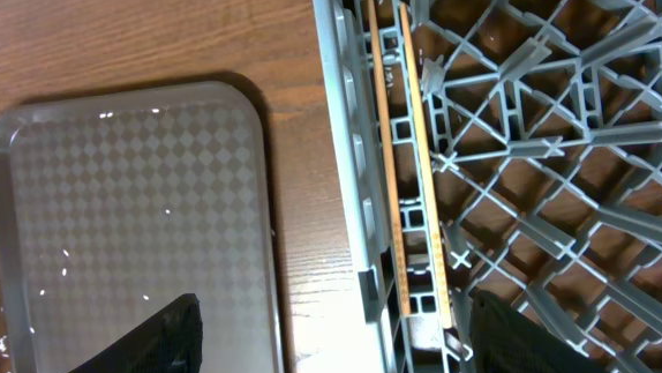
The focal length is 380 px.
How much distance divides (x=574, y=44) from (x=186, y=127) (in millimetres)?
314

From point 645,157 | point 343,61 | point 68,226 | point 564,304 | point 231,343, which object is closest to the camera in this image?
point 343,61

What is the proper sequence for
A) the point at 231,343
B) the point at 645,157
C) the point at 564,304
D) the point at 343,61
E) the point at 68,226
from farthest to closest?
the point at 68,226, the point at 231,343, the point at 564,304, the point at 645,157, the point at 343,61

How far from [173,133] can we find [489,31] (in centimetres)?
27.5

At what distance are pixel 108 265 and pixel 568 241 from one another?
387mm

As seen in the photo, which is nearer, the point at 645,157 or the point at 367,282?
the point at 367,282

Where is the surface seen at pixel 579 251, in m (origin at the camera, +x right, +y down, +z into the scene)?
(0.168, 0.044, 0.247)

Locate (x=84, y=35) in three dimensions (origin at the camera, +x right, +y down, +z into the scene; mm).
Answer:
(-234, -143, 357)

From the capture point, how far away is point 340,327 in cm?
32.2

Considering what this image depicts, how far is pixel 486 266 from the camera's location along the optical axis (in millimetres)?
270

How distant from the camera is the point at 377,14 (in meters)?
0.282

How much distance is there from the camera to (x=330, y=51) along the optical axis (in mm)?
203

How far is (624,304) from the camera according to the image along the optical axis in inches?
9.14

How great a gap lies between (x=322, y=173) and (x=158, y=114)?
6.35 inches

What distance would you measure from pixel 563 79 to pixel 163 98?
0.323 metres

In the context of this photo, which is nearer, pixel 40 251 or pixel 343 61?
pixel 343 61

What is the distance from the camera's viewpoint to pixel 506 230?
0.919 feet

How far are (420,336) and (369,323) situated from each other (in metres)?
0.116

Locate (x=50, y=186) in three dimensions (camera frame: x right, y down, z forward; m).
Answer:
(-0.281, 0.000, 0.378)

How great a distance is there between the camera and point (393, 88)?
0.946 ft

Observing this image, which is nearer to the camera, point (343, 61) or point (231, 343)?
point (343, 61)

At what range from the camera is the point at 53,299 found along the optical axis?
389mm

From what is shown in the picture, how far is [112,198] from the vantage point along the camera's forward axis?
0.361 m
